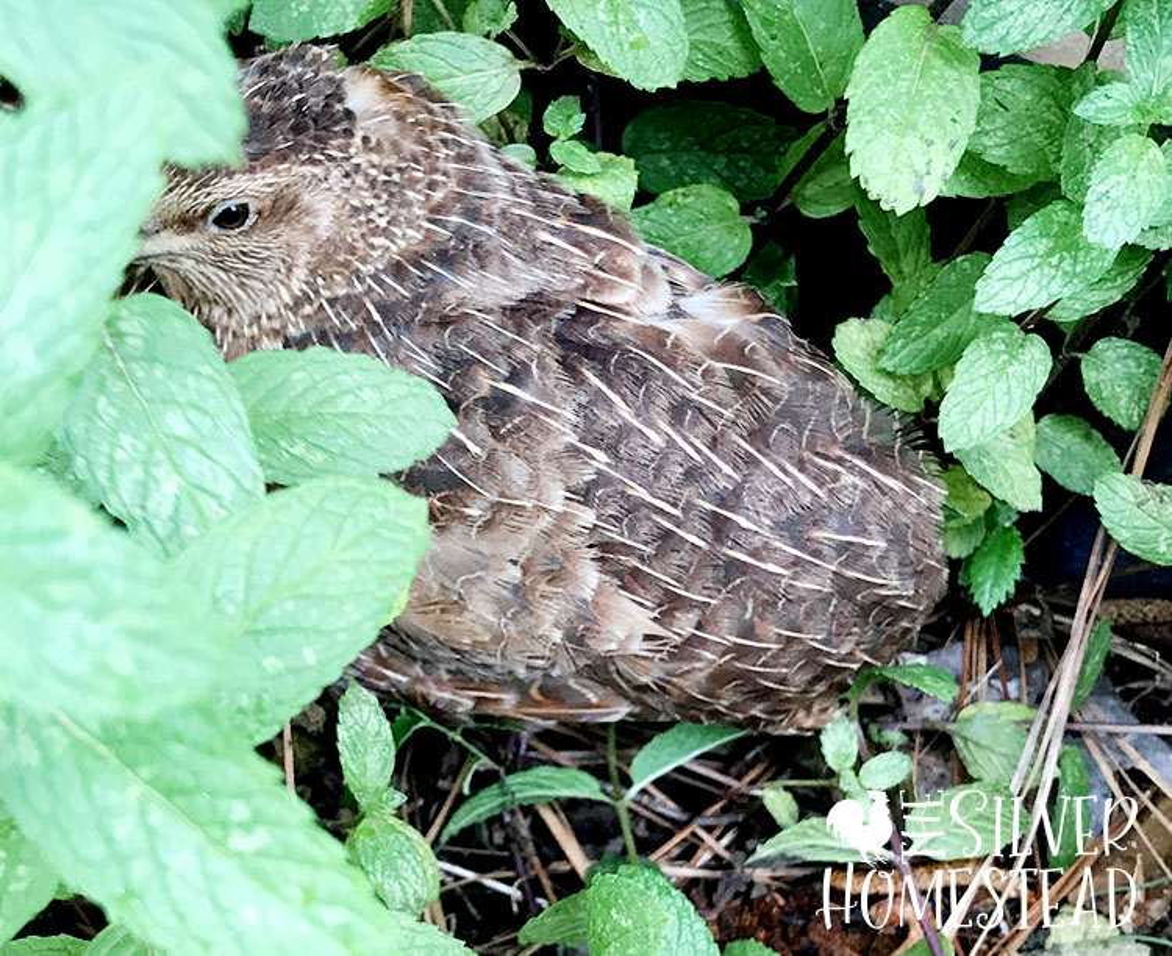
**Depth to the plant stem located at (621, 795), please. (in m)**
The depth is 0.371 metres.

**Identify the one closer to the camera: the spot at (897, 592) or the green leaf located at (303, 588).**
The nearer one is the green leaf located at (303, 588).

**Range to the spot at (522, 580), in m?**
The depth is 0.324 metres.

